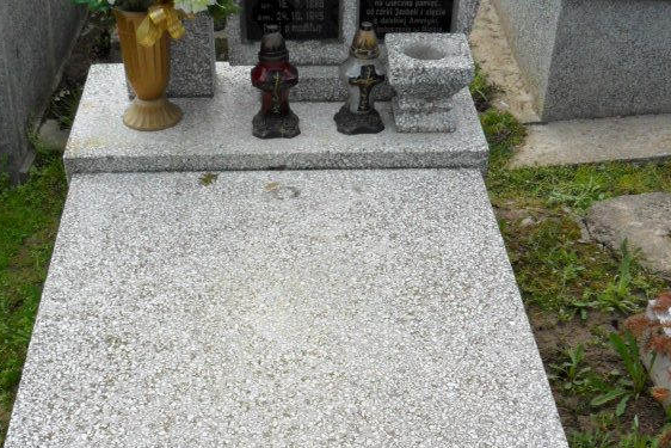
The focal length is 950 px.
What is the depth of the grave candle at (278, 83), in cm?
212.8
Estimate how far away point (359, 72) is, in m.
2.09
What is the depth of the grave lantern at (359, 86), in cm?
214.6
